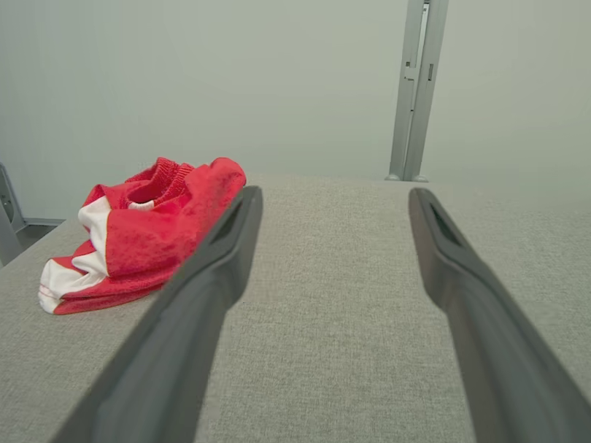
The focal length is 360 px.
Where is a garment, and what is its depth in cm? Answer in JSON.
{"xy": [147, 217], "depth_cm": 31.3}
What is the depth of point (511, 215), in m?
0.43
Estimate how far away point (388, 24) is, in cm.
72.7
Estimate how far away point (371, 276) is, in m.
0.32
